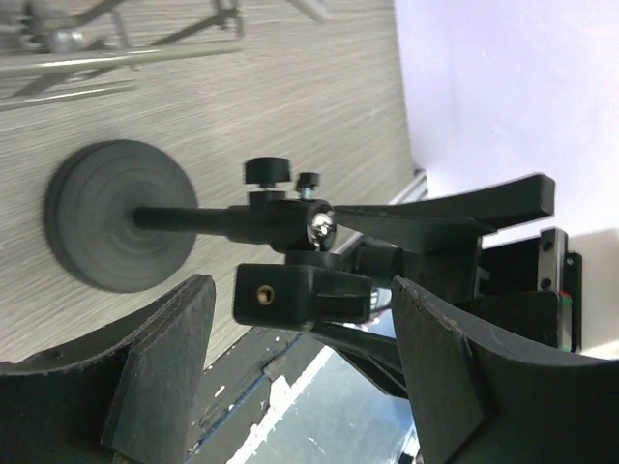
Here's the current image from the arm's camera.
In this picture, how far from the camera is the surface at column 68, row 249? I'd estimate 24 centimetres.
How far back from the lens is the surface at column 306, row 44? Roughly 44 centimetres from the viewpoint.
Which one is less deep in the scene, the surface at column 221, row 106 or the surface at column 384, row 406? Looks like the surface at column 221, row 106.
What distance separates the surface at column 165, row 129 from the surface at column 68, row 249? The distance is about 12 centimetres.
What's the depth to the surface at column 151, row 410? Its depth is about 8 centimetres.
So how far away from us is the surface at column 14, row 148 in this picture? That's 22 centimetres.
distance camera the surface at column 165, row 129 The camera is 30 centimetres from the surface at column 165, row 129.
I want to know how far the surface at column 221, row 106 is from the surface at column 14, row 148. 17 centimetres
